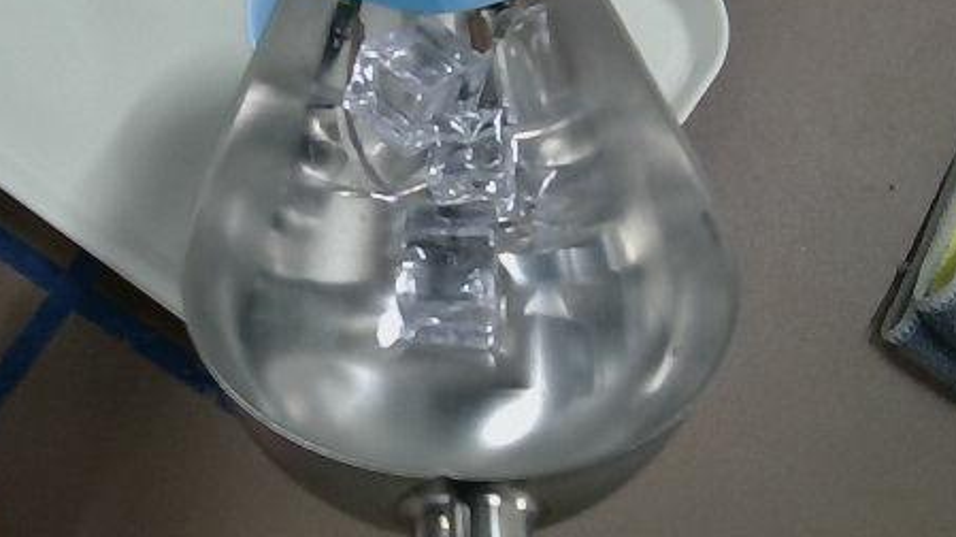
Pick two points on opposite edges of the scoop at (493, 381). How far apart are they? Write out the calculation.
Real span ≈ 8.1 cm
Edges: (288, 472), (732, 276)
Span in the image = √((732 - 288)² + (472 - 276)²) = 485 px
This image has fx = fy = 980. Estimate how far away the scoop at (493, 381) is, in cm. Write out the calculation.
Depth = focal length × real span / span in the image = 980 × 8.1 / 485 = 16.4 cm
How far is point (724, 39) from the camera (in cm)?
37.1
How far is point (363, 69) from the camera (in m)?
0.206
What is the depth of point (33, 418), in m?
0.332
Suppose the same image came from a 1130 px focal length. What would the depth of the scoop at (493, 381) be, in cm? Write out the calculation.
Depth = focal length × real span / span in the image = 1130 × 8.1 / 485 = 18.9 cm
